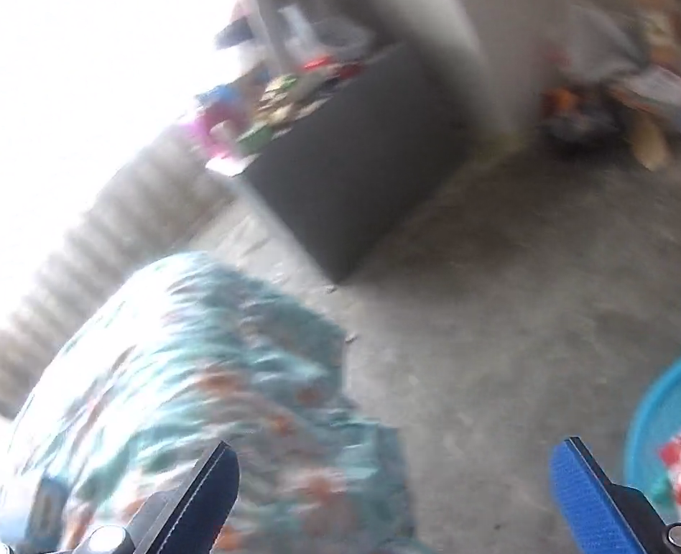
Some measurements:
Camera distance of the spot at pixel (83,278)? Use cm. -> 217.6 cm
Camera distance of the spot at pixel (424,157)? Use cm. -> 118.1 cm
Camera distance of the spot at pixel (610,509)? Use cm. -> 6.4 cm
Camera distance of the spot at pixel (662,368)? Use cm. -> 54.0 cm
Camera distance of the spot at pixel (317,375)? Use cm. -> 43.7 cm
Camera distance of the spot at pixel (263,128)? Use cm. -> 99.9 cm
